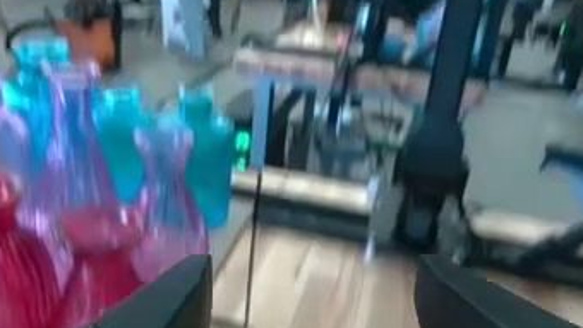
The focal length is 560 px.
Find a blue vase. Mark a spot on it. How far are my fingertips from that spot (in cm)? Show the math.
Where the fingertips would meet: pixel (322, 280), depth ≈ 11.0 cm
Blue vase: pixel (211, 158), depth ≈ 44.1 cm
Forward = object depth − fingertip depth = 44.1 − 11.0 = 33.1 cm
Right of the fingertips ≈ -5.7 cm
Down from the fingertips ≈ -3.9 cm
Total distance = √(forward² + right² + down²) = √(33.1² + (-5.7)² + (-3.9)²) = 33.8 cm
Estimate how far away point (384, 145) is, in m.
2.79
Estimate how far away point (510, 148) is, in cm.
265.8
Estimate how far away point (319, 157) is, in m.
2.74
